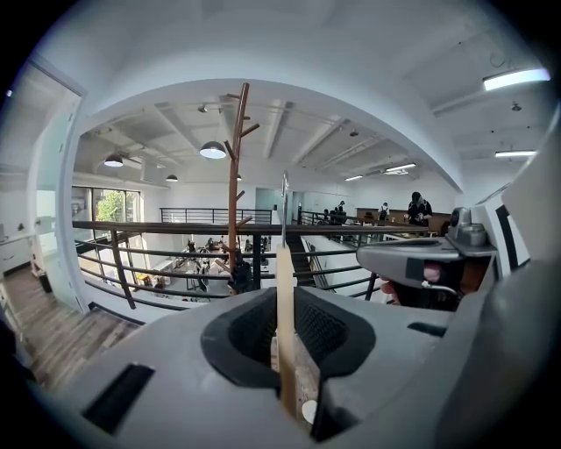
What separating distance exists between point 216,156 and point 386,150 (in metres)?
5.816

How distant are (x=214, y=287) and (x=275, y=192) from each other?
522.6 centimetres

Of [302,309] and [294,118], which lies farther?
[294,118]

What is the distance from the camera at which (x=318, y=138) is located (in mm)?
4025

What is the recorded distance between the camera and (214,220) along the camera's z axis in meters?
6.217

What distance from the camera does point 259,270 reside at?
3.353 ft

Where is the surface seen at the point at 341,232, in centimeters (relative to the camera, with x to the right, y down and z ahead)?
(52.3, 7.7, 109.4)

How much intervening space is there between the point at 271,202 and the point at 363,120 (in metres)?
5.818

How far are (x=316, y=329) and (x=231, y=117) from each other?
15.461 ft

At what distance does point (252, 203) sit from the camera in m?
6.504

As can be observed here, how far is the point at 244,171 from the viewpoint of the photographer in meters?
6.082

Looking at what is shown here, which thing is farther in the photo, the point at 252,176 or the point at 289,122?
the point at 252,176

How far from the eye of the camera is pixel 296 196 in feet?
23.190

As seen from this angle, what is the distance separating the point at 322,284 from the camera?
4583 millimetres

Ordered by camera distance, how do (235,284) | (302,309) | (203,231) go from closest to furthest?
(302,309), (235,284), (203,231)

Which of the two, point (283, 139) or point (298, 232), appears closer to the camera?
point (298, 232)

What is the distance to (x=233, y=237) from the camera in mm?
561

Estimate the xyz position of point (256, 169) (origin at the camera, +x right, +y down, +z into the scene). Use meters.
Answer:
(-1.230, -2.685, 6.204)

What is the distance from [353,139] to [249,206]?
5.353 m

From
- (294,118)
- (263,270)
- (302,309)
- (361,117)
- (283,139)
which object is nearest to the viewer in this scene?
(302,309)

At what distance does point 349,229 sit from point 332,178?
22.747 feet

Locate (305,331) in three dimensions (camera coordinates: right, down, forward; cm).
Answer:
(1.8, 8.1, 8.3)

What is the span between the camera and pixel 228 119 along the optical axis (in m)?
3.223
